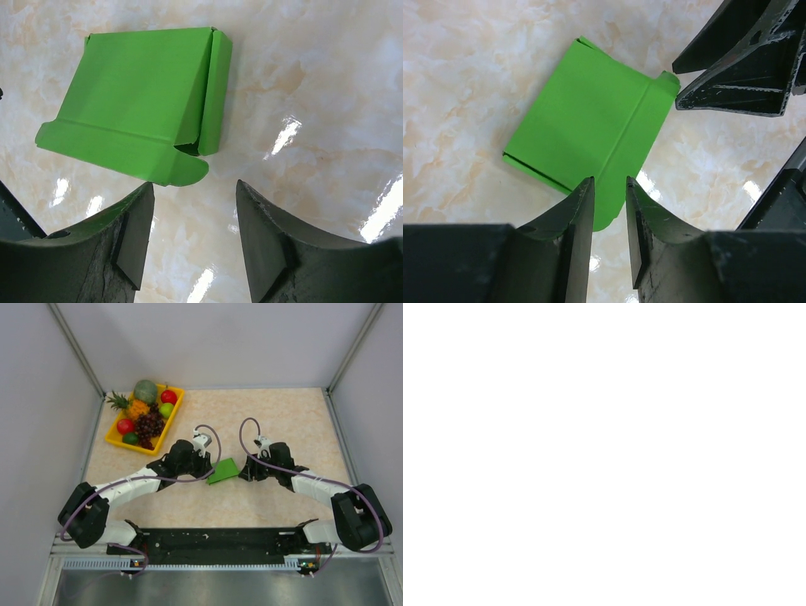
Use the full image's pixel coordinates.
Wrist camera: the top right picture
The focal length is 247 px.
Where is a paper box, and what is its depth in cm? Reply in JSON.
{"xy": [586, 123], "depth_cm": 20.3}
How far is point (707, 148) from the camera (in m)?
0.297
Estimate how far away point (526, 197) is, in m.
0.225
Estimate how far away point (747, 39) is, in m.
0.161
